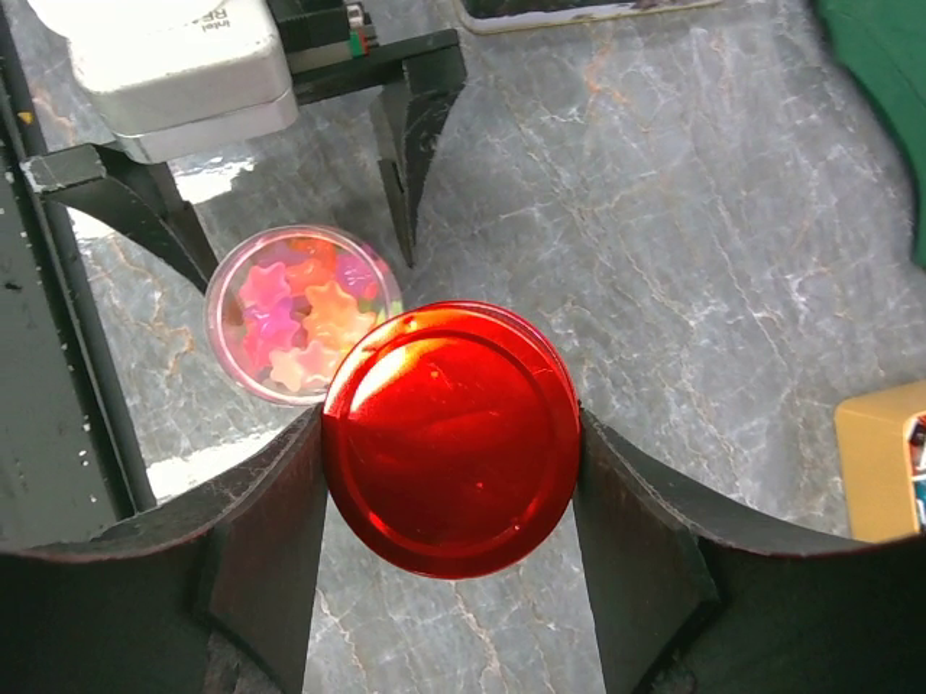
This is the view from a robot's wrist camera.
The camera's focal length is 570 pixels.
Operator: How far are you from the red lid? Measure from the fingertips.
Robot: 0.6 in
